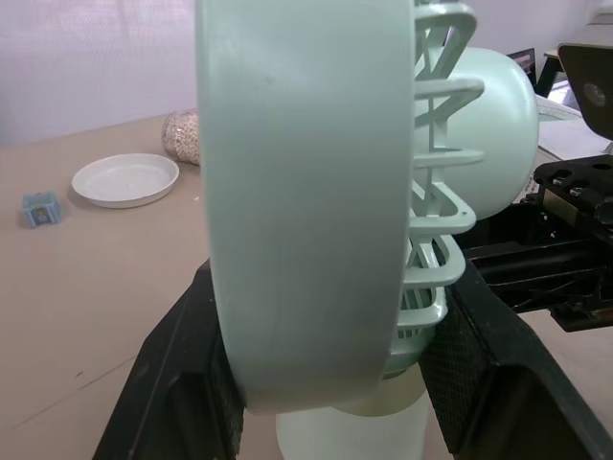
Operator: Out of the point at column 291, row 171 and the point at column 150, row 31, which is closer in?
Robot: point at column 291, row 171
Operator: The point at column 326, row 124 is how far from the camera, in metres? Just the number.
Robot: 0.054
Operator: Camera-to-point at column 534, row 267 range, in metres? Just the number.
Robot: 0.118
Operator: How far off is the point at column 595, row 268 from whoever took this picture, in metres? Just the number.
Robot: 0.119
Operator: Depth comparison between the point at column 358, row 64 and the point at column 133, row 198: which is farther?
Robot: point at column 133, row 198
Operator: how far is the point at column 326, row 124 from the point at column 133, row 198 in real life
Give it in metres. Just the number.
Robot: 0.386
